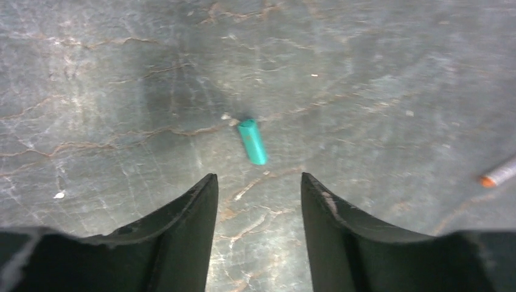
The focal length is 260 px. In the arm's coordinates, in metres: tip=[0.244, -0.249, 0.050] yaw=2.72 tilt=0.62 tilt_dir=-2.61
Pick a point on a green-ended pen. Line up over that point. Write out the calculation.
Green-ended pen: pixel (247, 127)
Going straight down, the gripper lands at: (237, 153)
Error right in the image ≈ 0.007 m
Error up in the image ≈ 0.019 m
Image right, in the arm's axes = (cos(yaw), sin(yaw)) = (cos(2.72), sin(2.72)) = (-0.912, 0.409)
Image up, in the arm's axes = (-sin(yaw), cos(yaw)) = (-0.409, -0.912)
Move = error right × image right + error up × image up = 0.007 × (-0.912, 0.409) + 0.019 × (-0.409, -0.912) = (-0.014, -0.014) m
New position = tip + move = (0.244, -0.249) + (-0.014, -0.014) = (0.230, -0.263) m
Length of the move = √((-0.014)² + (-0.014)²) = 0.01980 m
Lined up to begin with (within 0.02 m)? 0.01980 < 0.02, so yes
